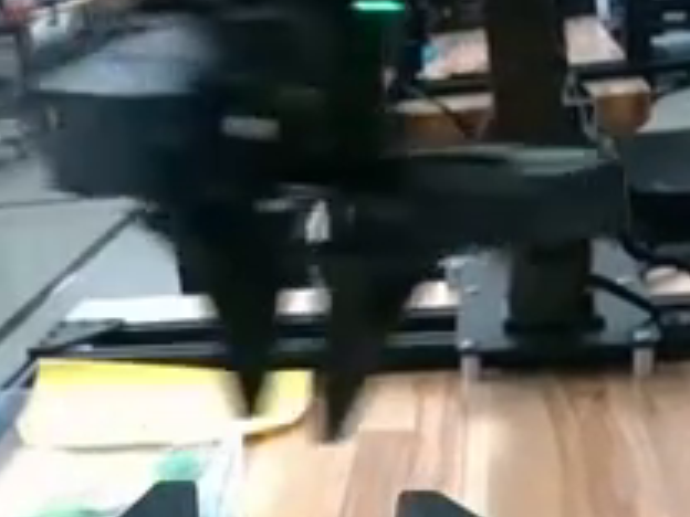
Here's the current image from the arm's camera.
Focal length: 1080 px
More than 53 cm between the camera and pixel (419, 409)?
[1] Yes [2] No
1
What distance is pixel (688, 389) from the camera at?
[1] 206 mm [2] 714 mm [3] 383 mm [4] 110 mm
2
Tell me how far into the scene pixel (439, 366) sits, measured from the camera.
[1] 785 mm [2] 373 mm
1
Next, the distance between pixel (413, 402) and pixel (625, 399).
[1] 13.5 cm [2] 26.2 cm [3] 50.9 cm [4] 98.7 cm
1
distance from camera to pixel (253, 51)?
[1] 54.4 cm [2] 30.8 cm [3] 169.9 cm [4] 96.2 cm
2
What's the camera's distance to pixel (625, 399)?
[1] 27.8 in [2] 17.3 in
1
